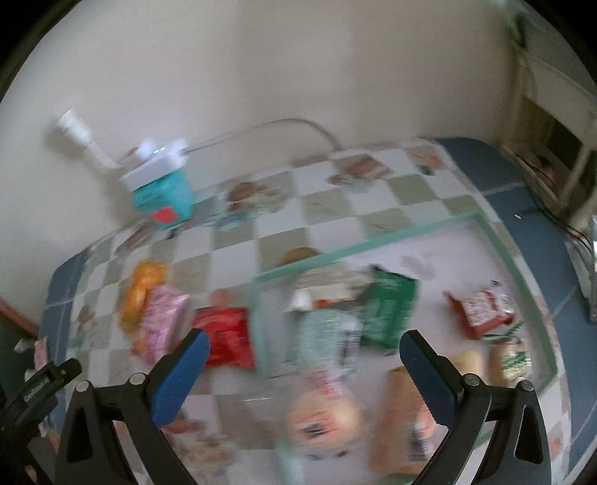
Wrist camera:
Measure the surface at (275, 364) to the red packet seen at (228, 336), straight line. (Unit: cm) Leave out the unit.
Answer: 5.3
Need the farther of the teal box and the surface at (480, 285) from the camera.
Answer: teal box
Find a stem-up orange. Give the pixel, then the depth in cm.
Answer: stem-up orange not found
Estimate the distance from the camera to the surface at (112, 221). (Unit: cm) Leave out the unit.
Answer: 36.9
